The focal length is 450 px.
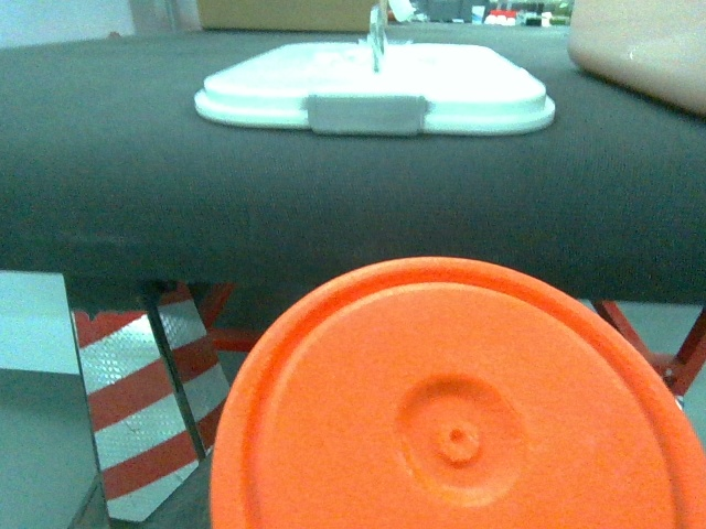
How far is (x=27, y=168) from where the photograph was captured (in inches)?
9.21

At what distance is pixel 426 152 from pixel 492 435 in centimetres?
19.0

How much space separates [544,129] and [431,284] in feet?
0.748

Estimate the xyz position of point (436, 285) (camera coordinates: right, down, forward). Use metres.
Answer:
(0.012, 0.002, 0.071)

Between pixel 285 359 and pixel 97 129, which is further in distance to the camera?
pixel 97 129

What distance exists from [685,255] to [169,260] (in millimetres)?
264

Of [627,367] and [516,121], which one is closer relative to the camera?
[627,367]

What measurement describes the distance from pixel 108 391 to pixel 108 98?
1.535 feet

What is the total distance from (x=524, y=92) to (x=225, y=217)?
0.604 ft

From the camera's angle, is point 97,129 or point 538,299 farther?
point 97,129

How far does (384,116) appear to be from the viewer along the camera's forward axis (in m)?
0.243

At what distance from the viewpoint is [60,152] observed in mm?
241

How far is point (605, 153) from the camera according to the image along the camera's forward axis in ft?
0.753

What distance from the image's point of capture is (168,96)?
1.076ft

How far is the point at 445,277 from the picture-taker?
72 millimetres

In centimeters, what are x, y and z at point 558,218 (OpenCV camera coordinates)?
(9.6, -2.7, 21.4)

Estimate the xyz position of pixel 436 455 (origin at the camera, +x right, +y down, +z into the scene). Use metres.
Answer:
(0.012, 0.028, 0.068)

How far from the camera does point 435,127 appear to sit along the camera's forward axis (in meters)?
0.248

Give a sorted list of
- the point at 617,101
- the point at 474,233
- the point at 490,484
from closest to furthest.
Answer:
the point at 490,484
the point at 474,233
the point at 617,101

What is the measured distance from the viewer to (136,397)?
0.640m

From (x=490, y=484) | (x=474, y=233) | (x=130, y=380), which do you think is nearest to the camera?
(x=490, y=484)

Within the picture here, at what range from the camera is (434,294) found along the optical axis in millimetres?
71

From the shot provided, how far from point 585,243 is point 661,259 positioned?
40 mm
